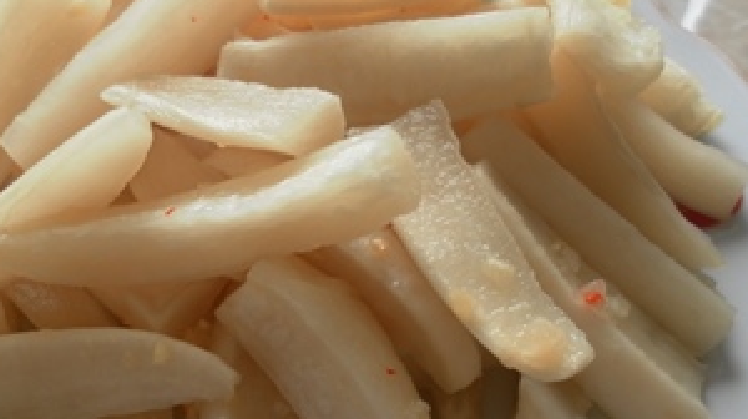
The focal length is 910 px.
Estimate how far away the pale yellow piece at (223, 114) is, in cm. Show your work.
Edges: (100, 96), (346, 122)
Actual size: about 4.6 cm
Size in the image = sqrt((346 - 100)^2 + (122 - 96)^2) = 247 px
Distance from the camera = focal length * actual size / size in the image = 910 * 4.6 / 247 = 16.9 cm
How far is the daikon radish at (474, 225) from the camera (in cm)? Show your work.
Edges: (392, 122), (550, 382)
Actual size: about 5.4 cm
Size in the image = sqrt((550 - 392)^2 + (382 - 122)^2) = 304 px
Distance from the camera = focal length * actual size / size in the image = 910 * 5.4 / 304 = 16.2 cm
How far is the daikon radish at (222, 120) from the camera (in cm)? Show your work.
Edges: (100, 97), (345, 122)
Actual size: about 4.6 cm
Size in the image = sqrt((345 - 100)^2 + (122 - 97)^2) = 246 px
Distance from the camera = focal length * actual size / size in the image = 910 * 4.6 / 246 = 17.0 cm
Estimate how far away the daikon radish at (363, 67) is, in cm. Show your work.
Edges: (215, 74), (551, 37)
Actual size: about 6.5 cm
Size in the image = sqrt((551 - 215)^2 + (74 - 37)^2) = 338 px
Distance from the camera = focal length * actual size / size in the image = 910 * 6.5 / 338 = 17.5 cm
